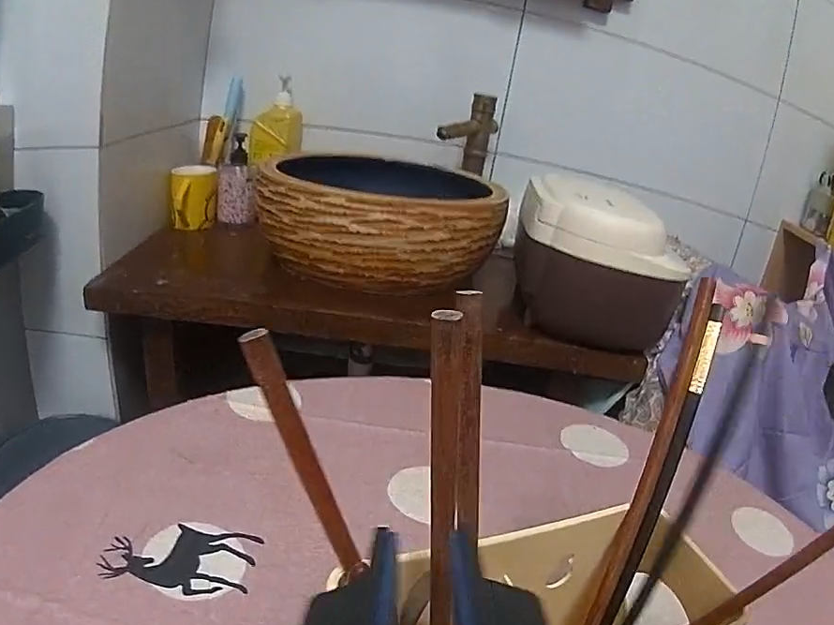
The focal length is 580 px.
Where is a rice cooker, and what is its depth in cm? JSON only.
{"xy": [597, 256], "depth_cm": 65.2}
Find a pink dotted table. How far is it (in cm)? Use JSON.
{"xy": [49, 612], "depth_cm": 28.0}
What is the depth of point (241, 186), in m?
0.92
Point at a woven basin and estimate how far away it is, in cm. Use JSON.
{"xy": [381, 218], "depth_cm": 68.1}
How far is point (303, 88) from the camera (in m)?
0.96
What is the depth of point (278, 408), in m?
0.14
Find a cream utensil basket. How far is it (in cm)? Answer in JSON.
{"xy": [529, 569], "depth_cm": 21.4}
